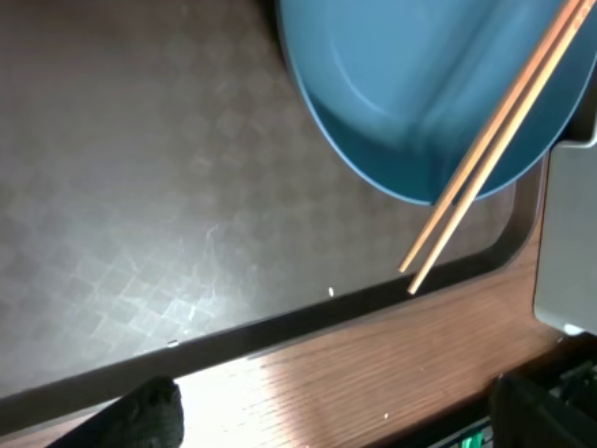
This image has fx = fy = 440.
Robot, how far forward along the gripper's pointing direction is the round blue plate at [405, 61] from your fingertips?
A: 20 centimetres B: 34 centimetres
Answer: A: 20 centimetres
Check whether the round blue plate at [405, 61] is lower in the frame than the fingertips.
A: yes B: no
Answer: B: no
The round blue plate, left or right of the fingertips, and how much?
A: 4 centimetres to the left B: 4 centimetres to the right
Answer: B: 4 centimetres to the right
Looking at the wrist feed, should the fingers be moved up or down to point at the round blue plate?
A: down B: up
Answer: B: up
